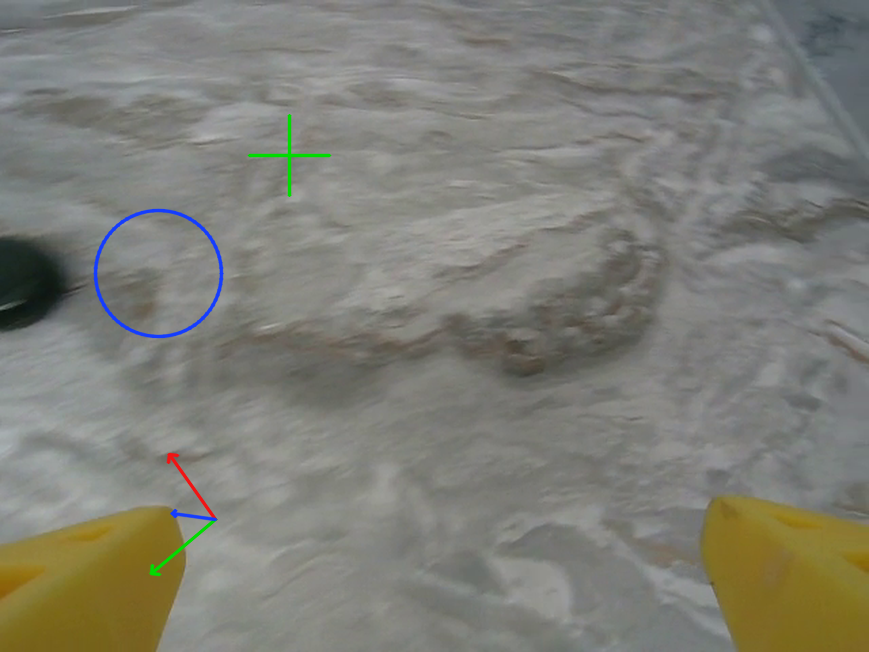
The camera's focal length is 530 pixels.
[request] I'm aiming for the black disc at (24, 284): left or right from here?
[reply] Left, judging by the image.
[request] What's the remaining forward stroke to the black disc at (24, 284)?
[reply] Roughly 158 mm ahead of the tips.
